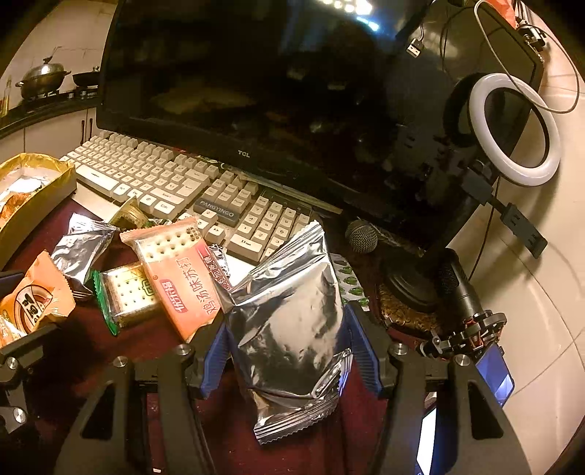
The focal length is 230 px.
distance camera to the silver foil pouch at (x=289, y=329) - 9 centimeters
depth of pixel (x=241, y=132) - 28 centimeters
dist pixel (x=186, y=92) to the silver foil pouch at (x=289, y=329) - 34 centimeters
distance from pixel (x=230, y=195) to pixel (x=241, y=132) - 10 centimeters
pixel (x=308, y=216) camera depth - 30 centimeters
range to pixel (x=212, y=214) - 24 centimeters
3D distance between pixel (x=126, y=174) and pixel (x=308, y=216) - 26 centimeters
camera depth of pixel (x=186, y=92) - 25 centimeters
